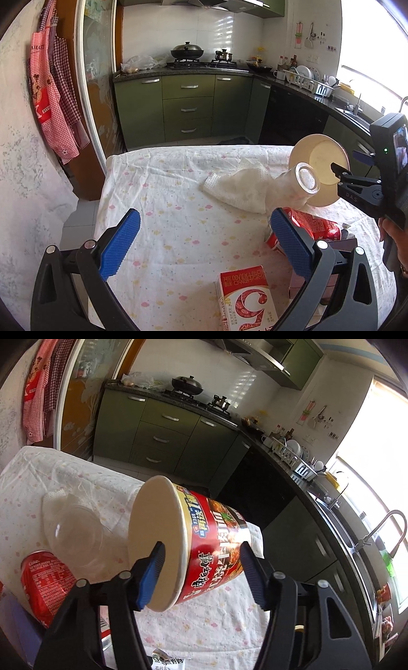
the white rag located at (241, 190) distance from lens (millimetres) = 262
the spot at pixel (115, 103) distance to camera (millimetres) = 1185
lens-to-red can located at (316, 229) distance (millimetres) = 164
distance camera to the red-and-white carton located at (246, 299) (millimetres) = 116
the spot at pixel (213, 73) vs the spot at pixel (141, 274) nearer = spot at pixel (141, 274)
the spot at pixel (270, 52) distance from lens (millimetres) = 1464
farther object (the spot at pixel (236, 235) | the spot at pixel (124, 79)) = spot at pixel (124, 79)
